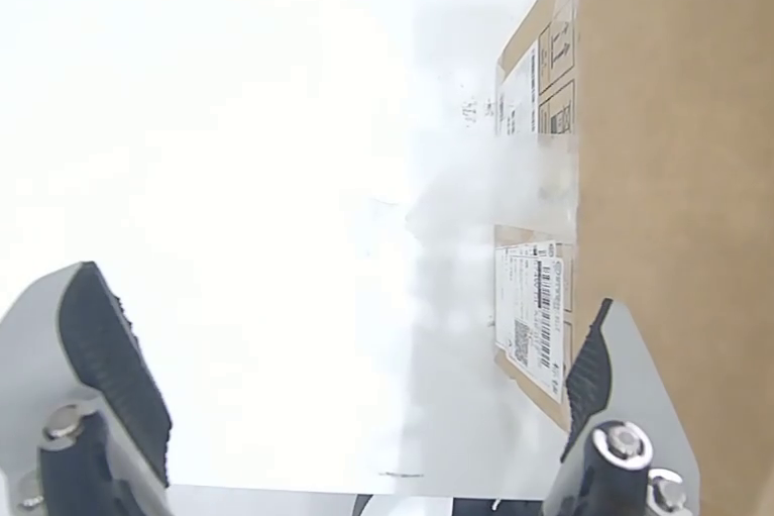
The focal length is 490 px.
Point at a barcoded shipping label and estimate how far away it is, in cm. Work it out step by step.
Position in the image: (530, 274)
Edge pixels: (529, 243), (529, 378)
Apparent size = 378 - 243 = 135 px
True size ≈ 8.2 cm
Depth = focal length × true size / apparent size = 490 × 8.2 / 135 = 29.8 cm
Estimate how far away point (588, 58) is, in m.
0.211
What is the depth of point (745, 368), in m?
0.152
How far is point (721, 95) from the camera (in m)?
0.154
